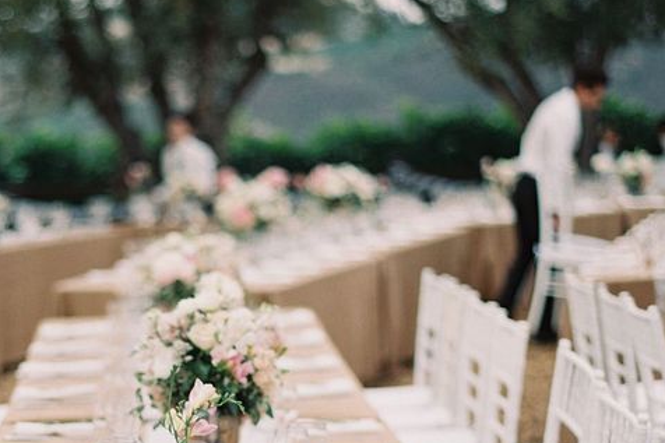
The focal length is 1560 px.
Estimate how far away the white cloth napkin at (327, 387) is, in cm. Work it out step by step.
Edge pixels: (293, 393), (360, 387)
Real size ≈ 21.9 cm
Apparent size = √((360 − 293)² + (393 − 387)²) = 67 px
Depth = focal length × real size ÷ apparent size = 1560 × 21.9 ÷ 67 = 509.9 cm
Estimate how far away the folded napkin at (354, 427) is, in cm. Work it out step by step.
Edge pixels: (325, 429), (381, 425)
Real size ≈ 16.0 cm
Apparent size = √((381 − 325)² + (429 − 425)²) = 56 px
Depth = focal length × real size ÷ apparent size = 1560 × 16.0 ÷ 56 = 445.7 cm
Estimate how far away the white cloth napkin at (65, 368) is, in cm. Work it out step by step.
Edge pixels: (16, 371), (104, 367)
Real size ≈ 30.5 cm
Apparent size = √((104 − 16)² + (371 − 367)²) = 88 px
Depth = focal length × real size ÷ apparent size = 1560 × 30.5 ÷ 88 = 540.7 cm
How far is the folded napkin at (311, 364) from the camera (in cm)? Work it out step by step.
Edge pixels: (278, 365), (342, 360)
Real size ≈ 22.6 cm
Apparent size = √((342 − 278)² + (365 − 360)²) = 64 px
Depth = focal length × real size ÷ apparent size = 1560 × 22.6 ÷ 64 = 550.9 cm
